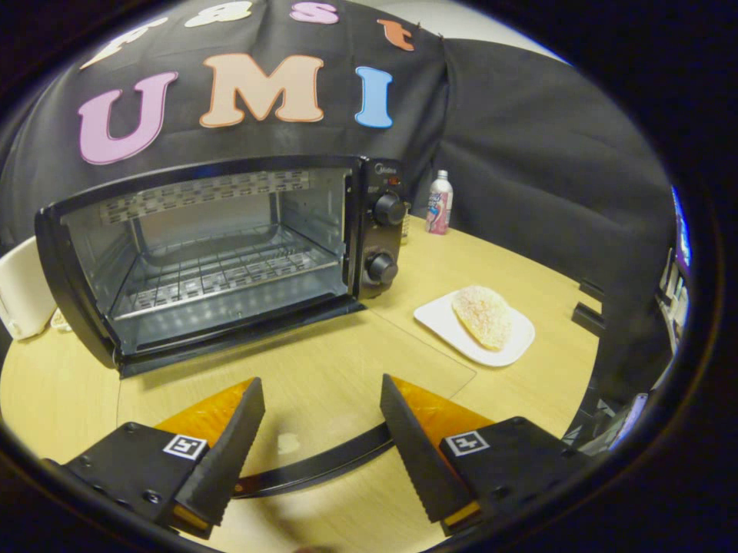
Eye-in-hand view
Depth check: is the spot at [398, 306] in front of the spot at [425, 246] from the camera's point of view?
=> yes
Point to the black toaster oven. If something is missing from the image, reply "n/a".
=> [367, 230]
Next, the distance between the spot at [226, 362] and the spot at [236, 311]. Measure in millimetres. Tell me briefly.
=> 63mm
